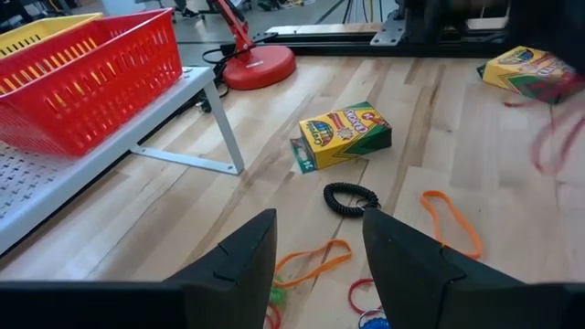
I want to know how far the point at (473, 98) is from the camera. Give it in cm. ~39.9 cm
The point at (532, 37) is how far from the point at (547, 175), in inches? ~5.3 in
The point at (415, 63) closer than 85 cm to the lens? yes
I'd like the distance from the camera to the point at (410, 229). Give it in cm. ~8.7 cm
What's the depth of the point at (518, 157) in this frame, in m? ~0.308 m
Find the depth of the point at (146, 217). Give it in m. ~0.352 m
